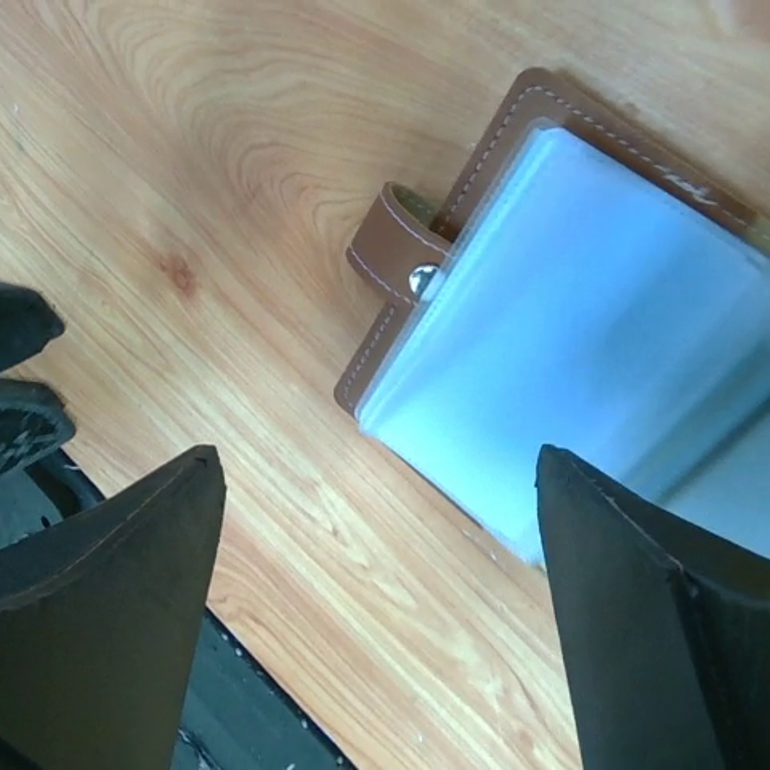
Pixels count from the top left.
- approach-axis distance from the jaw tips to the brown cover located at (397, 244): 0.051 meters
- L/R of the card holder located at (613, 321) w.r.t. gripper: right
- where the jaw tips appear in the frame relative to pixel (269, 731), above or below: above
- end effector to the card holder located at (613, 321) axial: 0.024 meters
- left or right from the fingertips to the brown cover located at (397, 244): right
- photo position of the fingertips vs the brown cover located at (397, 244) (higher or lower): lower
